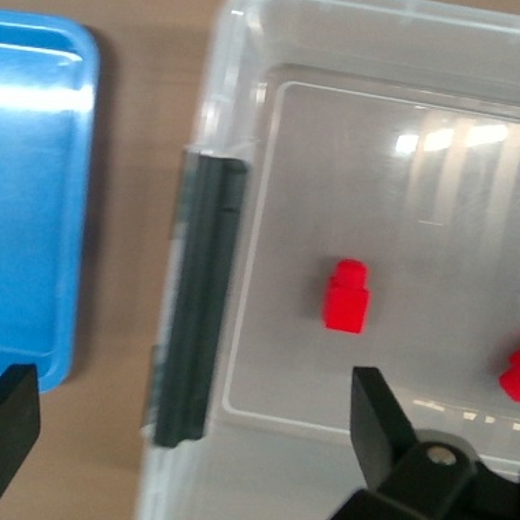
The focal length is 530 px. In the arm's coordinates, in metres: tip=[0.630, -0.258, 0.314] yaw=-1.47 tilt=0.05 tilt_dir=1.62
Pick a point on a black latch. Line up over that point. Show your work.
Black latch: pixel (198, 301)
Where the gripper would land: (223, 282)
Offset right in the picture ≈ -0.015 m
Offset up in the picture ≈ -0.011 m
Picture right, in the arm's axes = (cos(yaw), sin(yaw)) = (cos(-1.47), sin(-1.47)) = (0.101, -0.995)
Picture up, in the arm's axes = (-sin(yaw), cos(yaw)) = (0.995, 0.101)
Move = offset right × picture right + offset up × picture up = -0.015 × (0.101, -0.995) + (-0.011) × (0.995, 0.101) = (-0.012, 0.014) m
Target = tip + move = (0.630, -0.258) + (-0.012, 0.014) = (0.618, -0.244) m
Distance to move = √((-0.012)² + 0.014²) = 0.018 m
Lined up before the move (within 0.02 m)? 0.018 < 0.02, so yes
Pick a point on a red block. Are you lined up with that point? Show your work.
Red block: pixel (346, 295)
Where the gripper would land: (223, 282)
Offset right in the picture ≈ 0.091 m
Offset up in the picture ≈ -0.042 m
Picture right, in the arm's axes = (cos(yaw), sin(yaw)) = (cos(-1.47), sin(-1.47)) = (0.101, -0.995)
Picture up, in the arm's axes = (-sin(yaw), cos(yaw)) = (0.995, 0.101)
Move = offset right × picture right + offset up × picture up = 0.091 × (0.101, -0.995) + (-0.042) × (0.995, 0.101) = (-0.033, -0.095) m
Target = tip + move = (0.630, -0.258) + (-0.033, -0.095) = (0.597, -0.353) m
Distance to move = √((-0.033)² + (-0.095)²) = 0.101 m
Lined up (within 0.02 m)? 0.101 ≥ 0.02, so no
